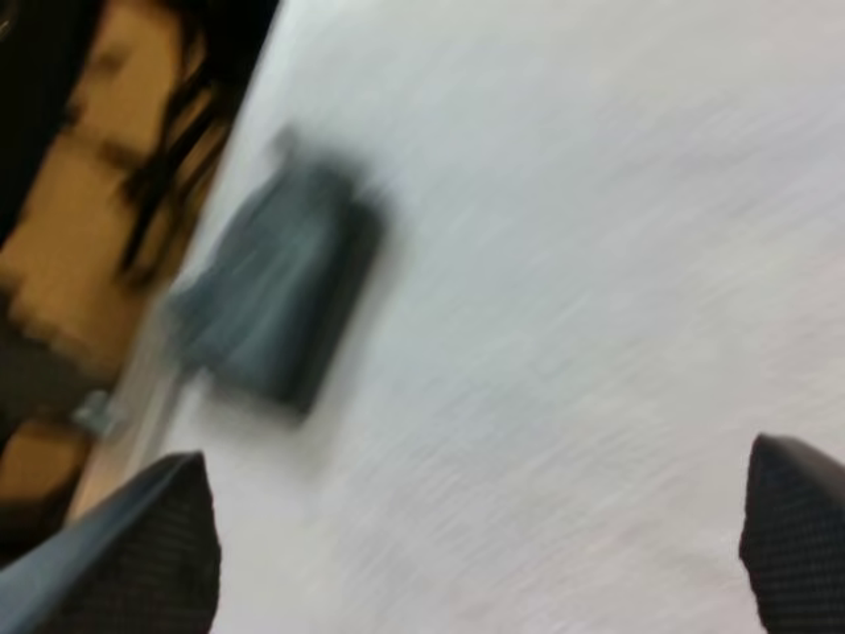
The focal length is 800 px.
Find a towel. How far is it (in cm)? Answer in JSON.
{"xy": [270, 311], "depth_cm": 54.3}
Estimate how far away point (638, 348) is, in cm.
37.9
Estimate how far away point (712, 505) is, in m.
0.335
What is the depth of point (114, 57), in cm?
246.2
